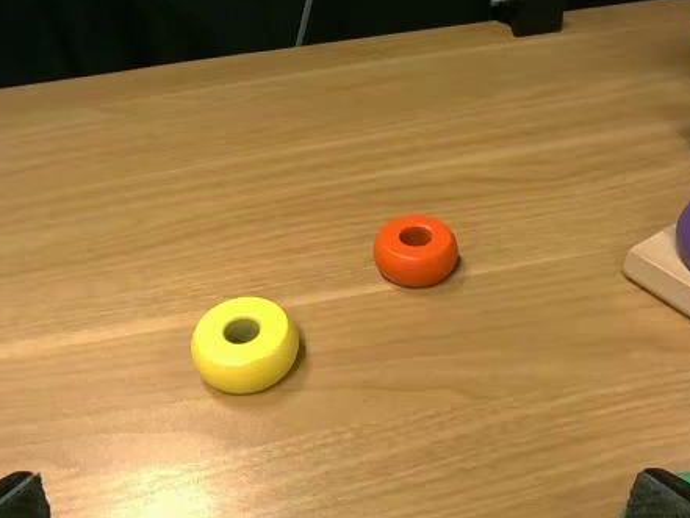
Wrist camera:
Compare the depth of pixel <35, 174> and pixel <307, 357>. Which is farther?
pixel <35, 174>
Compare the depth of pixel <510, 316> and pixel <518, 506>. Which is farther?
pixel <510, 316>
Compare the depth of pixel <110, 71> and pixel <629, 468>. Which is farther?
pixel <110, 71>
Q: distance between pixel <35, 174> and pixel <510, 316>? I need it in centimetres. Just the number.
34.5
Could you work out the distance between pixel <307, 357> and pixel <110, 71>? I need it in centimetres. Just the number.
58.6
